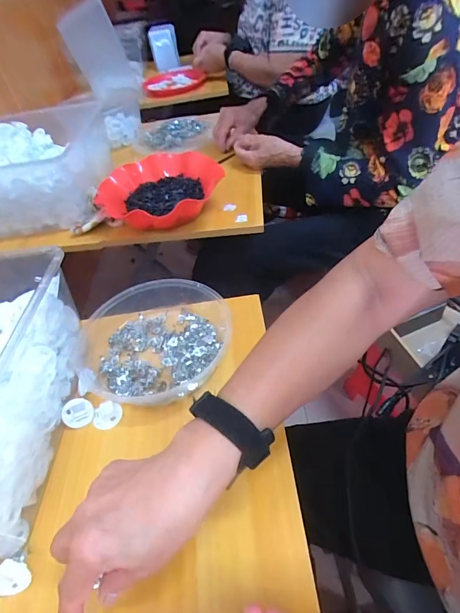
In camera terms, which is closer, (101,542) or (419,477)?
(101,542)

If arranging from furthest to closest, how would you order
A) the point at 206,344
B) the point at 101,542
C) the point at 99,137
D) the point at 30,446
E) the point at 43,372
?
the point at 99,137 > the point at 206,344 > the point at 43,372 > the point at 30,446 > the point at 101,542

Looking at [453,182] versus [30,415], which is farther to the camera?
[30,415]

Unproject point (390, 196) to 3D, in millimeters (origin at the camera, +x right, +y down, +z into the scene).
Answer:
(295, -202, 682)

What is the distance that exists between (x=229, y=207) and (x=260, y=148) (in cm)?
15.4

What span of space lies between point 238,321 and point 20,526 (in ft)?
1.048

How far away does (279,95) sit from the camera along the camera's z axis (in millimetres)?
904

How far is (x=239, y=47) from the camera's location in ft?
4.041

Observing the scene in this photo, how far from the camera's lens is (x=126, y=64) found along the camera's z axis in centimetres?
132.9

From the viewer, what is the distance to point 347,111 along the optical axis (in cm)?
71.7

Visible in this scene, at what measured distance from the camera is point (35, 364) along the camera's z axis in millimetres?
396

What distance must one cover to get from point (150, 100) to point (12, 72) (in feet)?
1.418

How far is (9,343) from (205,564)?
312 millimetres

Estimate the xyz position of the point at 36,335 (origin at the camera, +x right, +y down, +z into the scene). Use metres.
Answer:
(-0.214, 0.033, 0.412)

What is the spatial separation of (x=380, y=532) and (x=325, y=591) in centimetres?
31.4

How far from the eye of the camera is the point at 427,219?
249 millimetres

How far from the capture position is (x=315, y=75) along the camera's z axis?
0.898 meters

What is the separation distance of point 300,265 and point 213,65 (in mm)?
993

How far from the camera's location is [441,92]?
57.2cm

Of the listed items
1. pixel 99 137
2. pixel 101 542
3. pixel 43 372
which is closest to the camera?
pixel 101 542

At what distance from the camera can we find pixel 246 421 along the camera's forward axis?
26.3 cm

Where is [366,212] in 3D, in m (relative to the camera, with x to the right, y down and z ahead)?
(0.265, -0.183, 0.722)

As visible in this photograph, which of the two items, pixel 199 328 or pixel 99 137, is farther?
pixel 99 137
